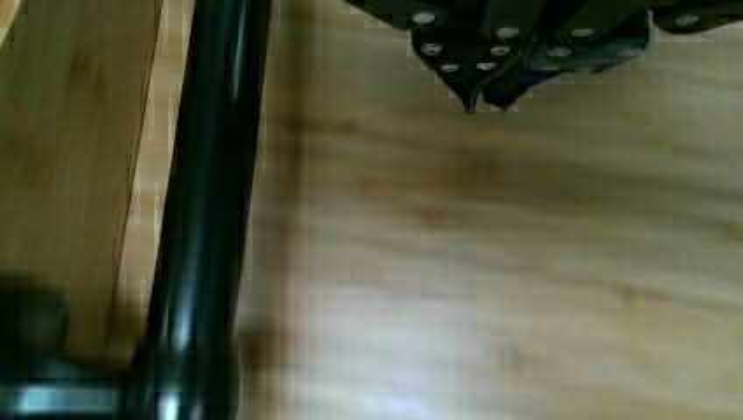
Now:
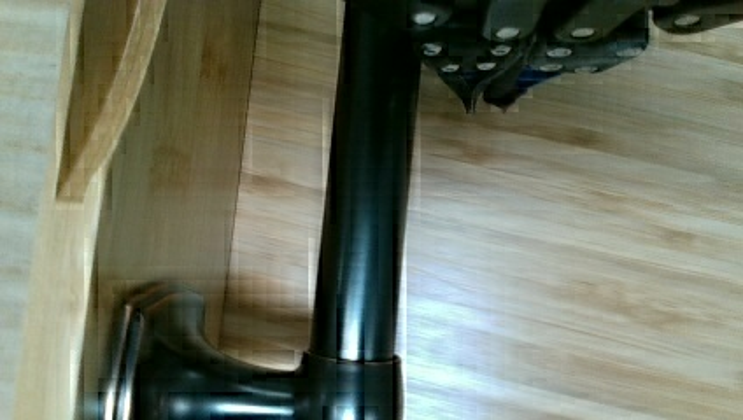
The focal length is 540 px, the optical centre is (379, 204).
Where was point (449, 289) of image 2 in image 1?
hidden
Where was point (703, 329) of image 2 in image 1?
[460, 303]
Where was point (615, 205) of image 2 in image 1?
[376, 190]
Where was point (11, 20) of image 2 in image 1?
out of view
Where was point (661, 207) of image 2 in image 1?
[418, 189]
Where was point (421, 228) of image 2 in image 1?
hidden
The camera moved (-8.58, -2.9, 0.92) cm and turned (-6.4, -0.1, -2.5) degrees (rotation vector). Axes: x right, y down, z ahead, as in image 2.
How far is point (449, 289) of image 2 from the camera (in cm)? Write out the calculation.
In image 1: hidden, so can't triangulate
Depth by eye ~ 19.7 cm
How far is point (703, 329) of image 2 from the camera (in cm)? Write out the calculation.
In image 1: (460, 303)
Lens distortion: small
Without the rotation = (460, 303) rotated by (6.4, 0.1, 2.5) degrees = (457, 245)
Disparity in x = 457 - 703 = -246 px
Pixels from centre = 457 - 379 = 78 px
Depth = (focal length * move right - pixels from centre * move ahead) / disparity = (540 * (-8.58) - 78 * 0.92) / (-246) = (-4633.2 - 71.76) / (-246) = -4704.96 / (-246) = 19.1 cm
